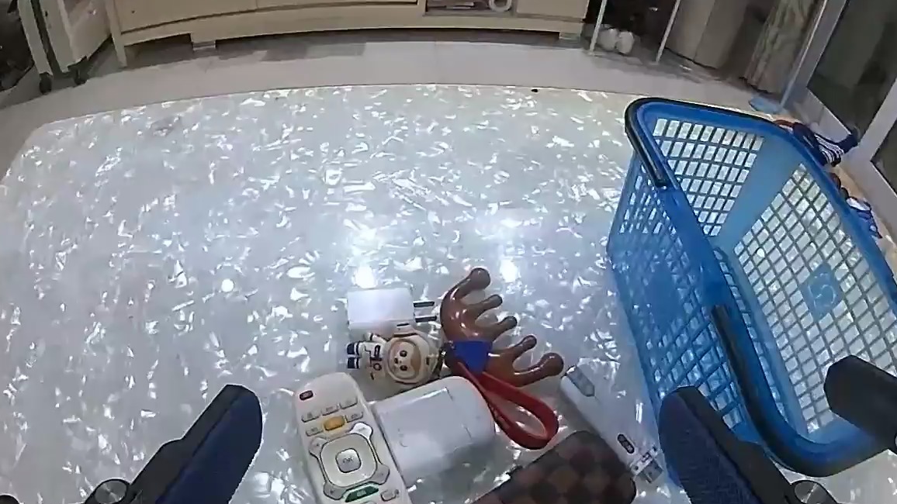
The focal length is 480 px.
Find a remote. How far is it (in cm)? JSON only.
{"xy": [359, 485], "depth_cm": 24.5}
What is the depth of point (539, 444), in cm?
28.6
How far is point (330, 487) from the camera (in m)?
0.24
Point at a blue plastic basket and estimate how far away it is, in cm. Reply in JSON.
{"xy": [751, 279], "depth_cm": 39.4}
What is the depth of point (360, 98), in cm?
53.0
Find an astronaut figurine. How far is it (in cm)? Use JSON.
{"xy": [410, 360], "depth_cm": 29.6}
